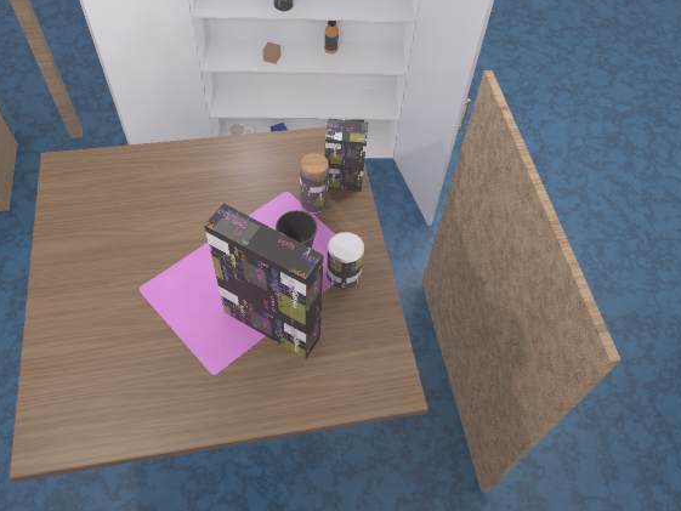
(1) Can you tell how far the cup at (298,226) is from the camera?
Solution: The estimated depth of the cup at (298,226) from the camera is 1.39 m.
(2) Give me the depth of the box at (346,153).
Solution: The camera's distance to the box at (346,153) comes out to 1.39 m.
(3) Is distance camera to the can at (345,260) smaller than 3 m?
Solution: yes
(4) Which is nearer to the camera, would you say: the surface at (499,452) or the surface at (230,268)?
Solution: Comparing the surface at (499,452) and the surface at (230,268), the smaller distance from the camera belongs to the surface at (230,268).
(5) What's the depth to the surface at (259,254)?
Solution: The surface at (259,254) is at a depth of 1.02 m.
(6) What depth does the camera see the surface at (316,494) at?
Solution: The surface at (316,494) has a depth from the camera of 1.97 m.
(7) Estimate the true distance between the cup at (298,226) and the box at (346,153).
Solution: As the crow flies, the cup at (298,226) to the box at (346,153) is 0.19 m.
